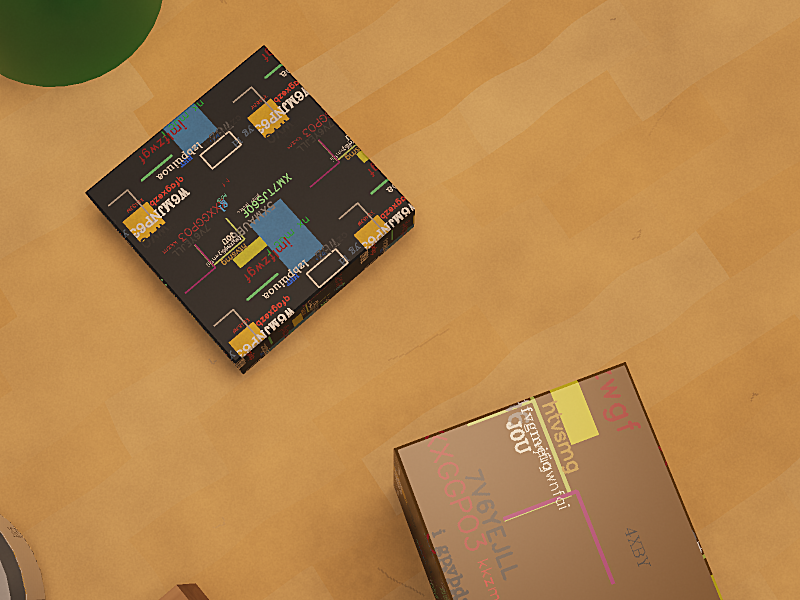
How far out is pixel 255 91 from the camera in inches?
19.71

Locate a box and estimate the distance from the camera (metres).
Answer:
[253, 208], 0.492 metres

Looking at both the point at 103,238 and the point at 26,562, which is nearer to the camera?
the point at 26,562

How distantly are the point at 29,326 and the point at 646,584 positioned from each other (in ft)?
0.896

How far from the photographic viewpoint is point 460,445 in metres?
0.344

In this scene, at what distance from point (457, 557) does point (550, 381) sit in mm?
179

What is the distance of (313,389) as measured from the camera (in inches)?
19.99

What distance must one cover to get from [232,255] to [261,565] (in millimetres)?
114

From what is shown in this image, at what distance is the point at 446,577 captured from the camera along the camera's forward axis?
0.337m

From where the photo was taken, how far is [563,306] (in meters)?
0.514

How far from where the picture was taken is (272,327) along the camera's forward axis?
0.483 metres

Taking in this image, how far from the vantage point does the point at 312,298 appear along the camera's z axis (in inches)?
19.22

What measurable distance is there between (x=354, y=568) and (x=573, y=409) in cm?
17.6

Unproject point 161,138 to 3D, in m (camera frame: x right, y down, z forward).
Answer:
(-0.087, -0.059, 0.497)

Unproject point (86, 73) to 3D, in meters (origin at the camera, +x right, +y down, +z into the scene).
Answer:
(-0.121, -0.088, 0.524)

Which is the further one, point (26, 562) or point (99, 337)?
point (99, 337)

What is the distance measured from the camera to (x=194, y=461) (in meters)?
0.502
